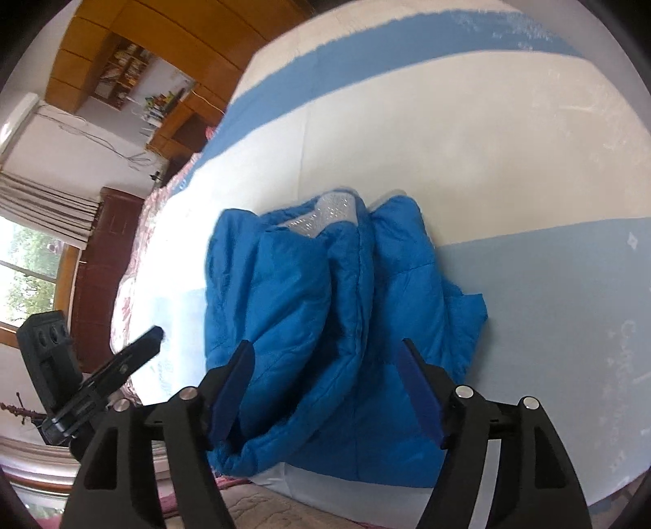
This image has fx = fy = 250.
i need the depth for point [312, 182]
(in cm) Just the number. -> 32.7
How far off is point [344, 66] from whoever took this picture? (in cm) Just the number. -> 37.0
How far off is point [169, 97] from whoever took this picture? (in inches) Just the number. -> 72.2
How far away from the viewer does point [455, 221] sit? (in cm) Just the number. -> 21.6
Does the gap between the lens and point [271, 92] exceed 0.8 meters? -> No
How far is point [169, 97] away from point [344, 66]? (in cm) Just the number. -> 279.0
